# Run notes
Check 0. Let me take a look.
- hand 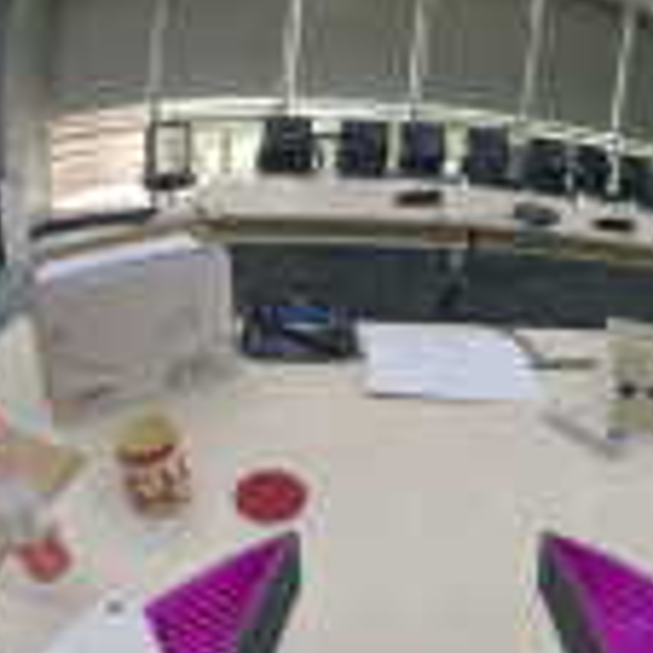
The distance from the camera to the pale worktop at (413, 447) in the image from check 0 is 66.7 cm.
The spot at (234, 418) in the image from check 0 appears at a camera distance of 72.7 cm.
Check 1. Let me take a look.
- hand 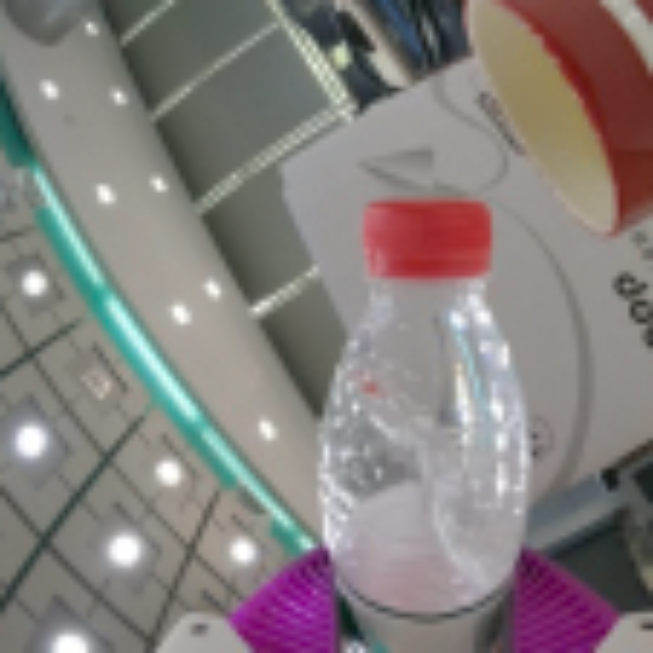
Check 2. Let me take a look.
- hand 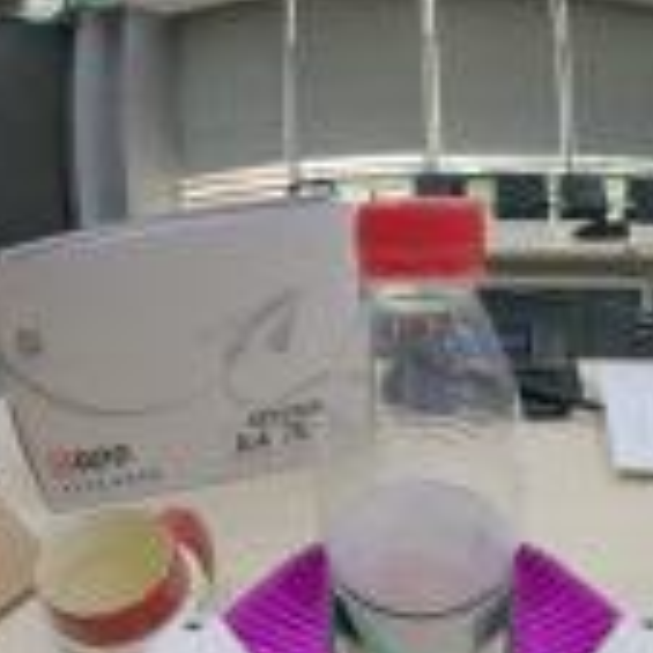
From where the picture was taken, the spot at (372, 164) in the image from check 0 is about 492.2 cm away.
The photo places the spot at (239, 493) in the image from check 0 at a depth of 58.7 cm.
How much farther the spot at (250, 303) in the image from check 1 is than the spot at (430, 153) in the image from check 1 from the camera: 515.8 cm.
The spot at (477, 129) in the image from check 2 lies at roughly 458.8 cm from the camera.
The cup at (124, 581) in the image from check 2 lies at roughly 18.5 cm from the camera.
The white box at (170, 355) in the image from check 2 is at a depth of 37.2 cm.
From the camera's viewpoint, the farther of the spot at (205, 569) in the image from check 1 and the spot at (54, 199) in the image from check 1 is the spot at (54, 199) in the image from check 1.
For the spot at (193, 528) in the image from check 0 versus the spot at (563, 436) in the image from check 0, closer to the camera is the spot at (193, 528) in the image from check 0.
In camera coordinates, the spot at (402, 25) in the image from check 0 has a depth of 464.3 cm.
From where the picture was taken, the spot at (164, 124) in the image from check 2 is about 475.1 cm away.
